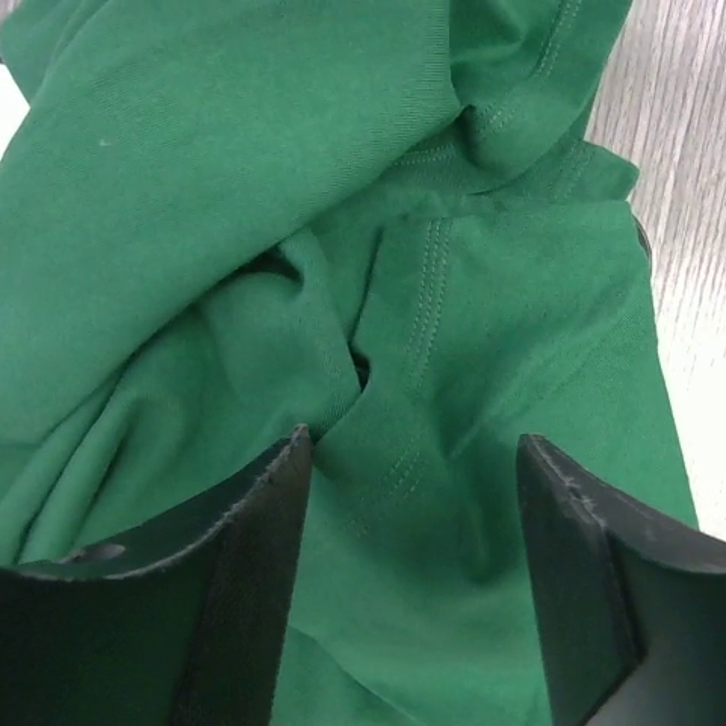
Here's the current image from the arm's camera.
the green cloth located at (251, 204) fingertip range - 2.8 inches
